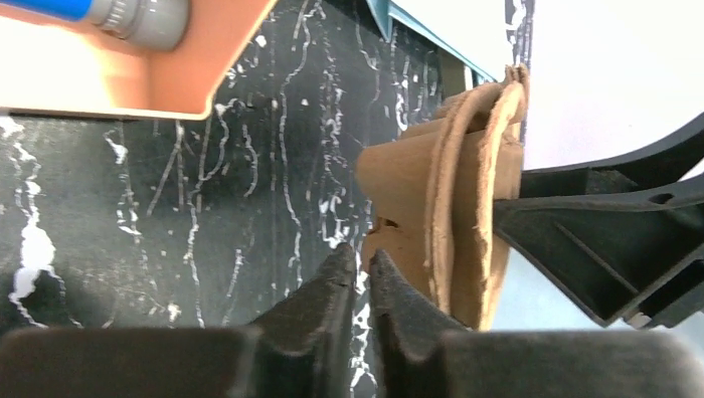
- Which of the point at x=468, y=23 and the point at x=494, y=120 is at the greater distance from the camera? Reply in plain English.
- The point at x=468, y=23 is the farther one.
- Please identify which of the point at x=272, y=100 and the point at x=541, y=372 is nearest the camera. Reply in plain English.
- I'd say the point at x=541, y=372.
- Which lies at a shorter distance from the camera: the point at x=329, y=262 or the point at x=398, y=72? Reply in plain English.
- That would be the point at x=329, y=262.
